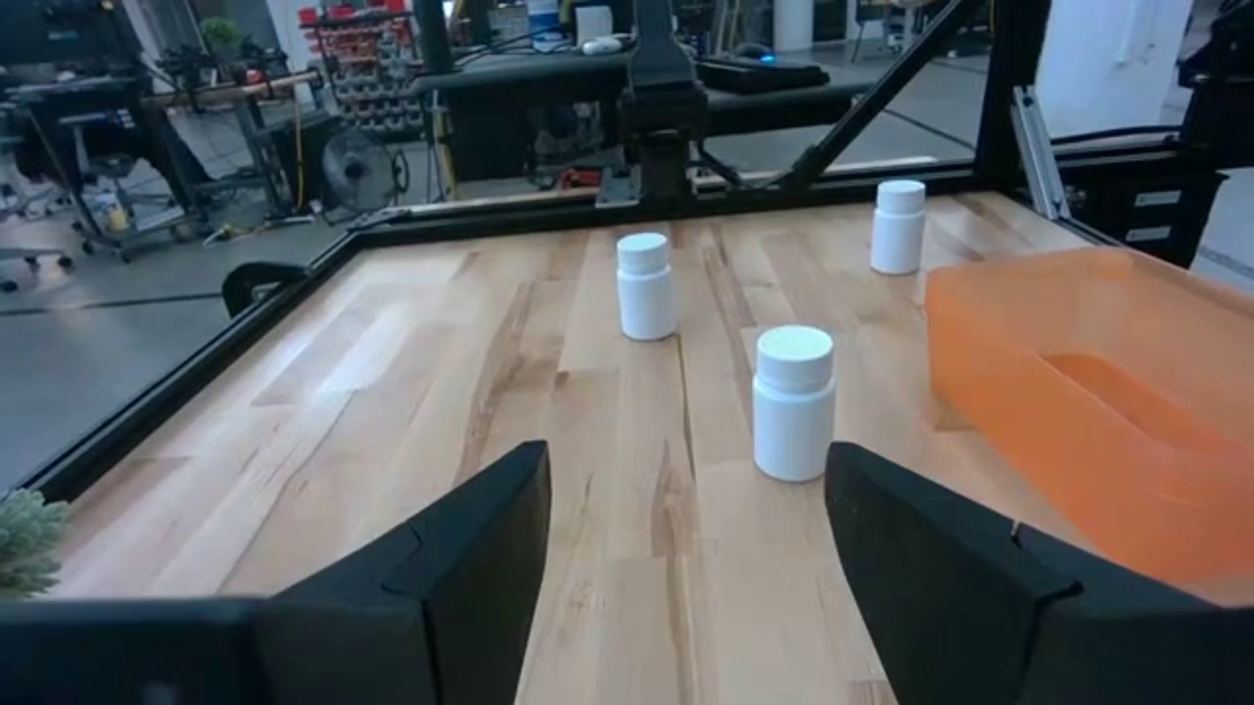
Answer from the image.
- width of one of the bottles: 0.038 metres.
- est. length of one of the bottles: 0.079 metres.
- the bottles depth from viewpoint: 0.303 metres.
